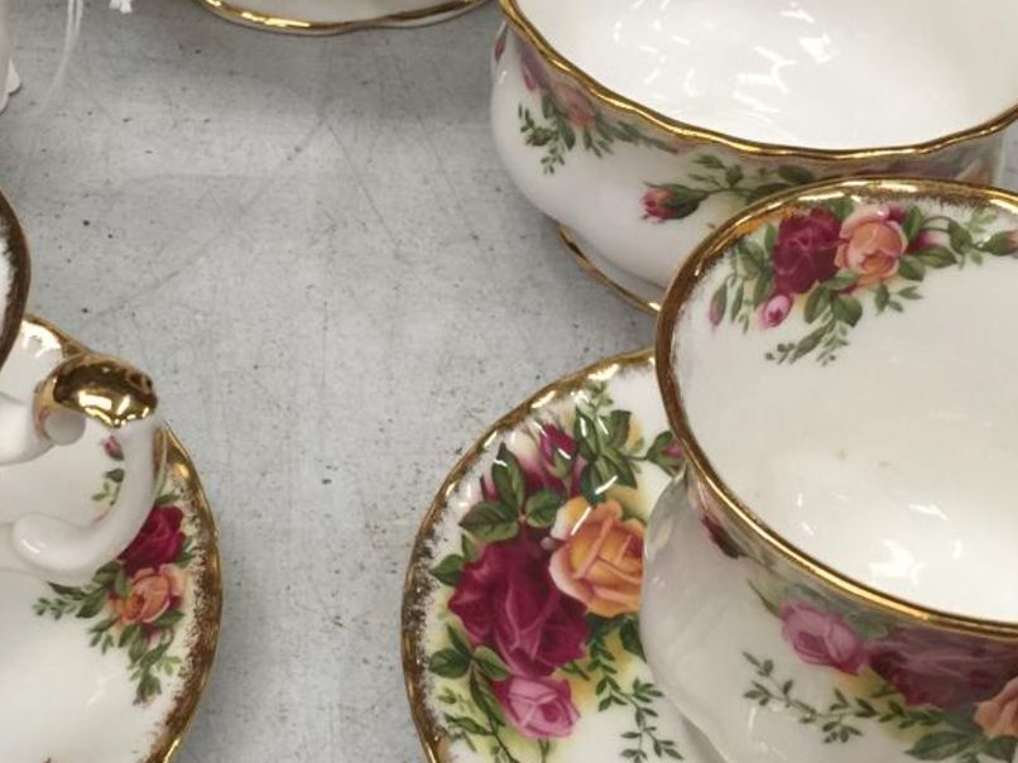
Operator: How far does the gold cup handle at (54, 425) lie from the point of view of this shot?
Robot: Roughly 44.8 centimetres
Operator: Along the viewing direction, how far away is the teacup at (961, 485)?
Robot: Roughly 50.4 centimetres
Operator: From where the camera sits, does pixel (598, 442) lie nearer than pixel (277, 17)? Return a boolean.
Robot: True
